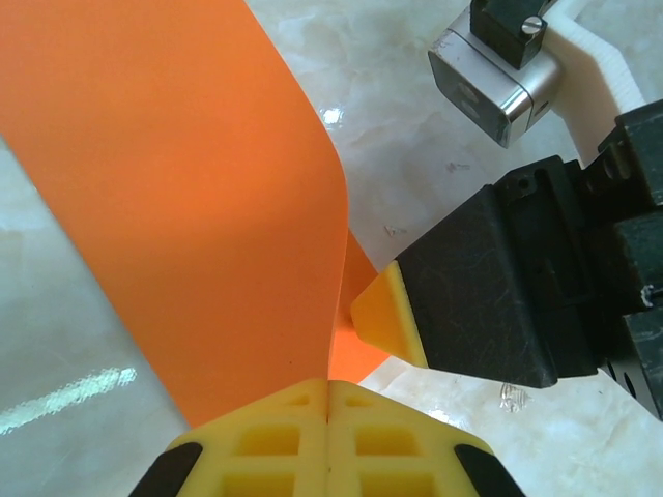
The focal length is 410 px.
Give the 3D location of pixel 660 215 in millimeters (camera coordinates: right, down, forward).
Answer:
(71, -8, 85)

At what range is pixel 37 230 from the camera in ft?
0.460

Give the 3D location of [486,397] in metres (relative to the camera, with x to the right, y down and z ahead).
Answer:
(0.074, 0.067, 0.186)

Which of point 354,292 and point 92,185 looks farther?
point 354,292

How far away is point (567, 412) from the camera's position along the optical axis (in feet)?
0.656

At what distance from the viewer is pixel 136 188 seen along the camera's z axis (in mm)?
153

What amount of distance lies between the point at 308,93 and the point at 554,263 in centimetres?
12.9

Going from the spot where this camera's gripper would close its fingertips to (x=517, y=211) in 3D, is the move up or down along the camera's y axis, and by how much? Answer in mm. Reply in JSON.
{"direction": "up", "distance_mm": 46}

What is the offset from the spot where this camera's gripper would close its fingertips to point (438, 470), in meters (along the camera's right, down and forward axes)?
(0.016, -0.003, -0.036)

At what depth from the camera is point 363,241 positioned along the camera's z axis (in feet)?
0.596

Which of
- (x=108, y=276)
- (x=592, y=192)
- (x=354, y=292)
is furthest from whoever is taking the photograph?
(x=354, y=292)

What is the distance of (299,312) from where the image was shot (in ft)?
0.538

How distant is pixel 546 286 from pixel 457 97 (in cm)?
8.0

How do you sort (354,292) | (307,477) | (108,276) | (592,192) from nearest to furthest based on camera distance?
(307,477) < (592,192) < (108,276) < (354,292)

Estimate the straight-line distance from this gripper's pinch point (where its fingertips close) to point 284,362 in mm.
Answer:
66

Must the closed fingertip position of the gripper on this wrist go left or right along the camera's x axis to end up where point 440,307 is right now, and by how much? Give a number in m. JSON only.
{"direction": "right", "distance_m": 0.035}

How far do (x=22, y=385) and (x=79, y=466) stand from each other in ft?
0.105

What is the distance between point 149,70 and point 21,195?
6.8 cm

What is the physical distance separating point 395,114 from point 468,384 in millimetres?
133

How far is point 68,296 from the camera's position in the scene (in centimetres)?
13.9

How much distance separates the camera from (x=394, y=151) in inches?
7.77

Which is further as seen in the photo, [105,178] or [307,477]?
[105,178]

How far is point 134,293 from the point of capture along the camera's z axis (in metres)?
0.146

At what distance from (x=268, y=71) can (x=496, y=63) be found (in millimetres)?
97

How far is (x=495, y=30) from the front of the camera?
126 millimetres

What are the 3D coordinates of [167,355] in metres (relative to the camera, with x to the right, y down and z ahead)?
(-0.056, 0.037, 0.145)

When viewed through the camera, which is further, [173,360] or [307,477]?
[173,360]
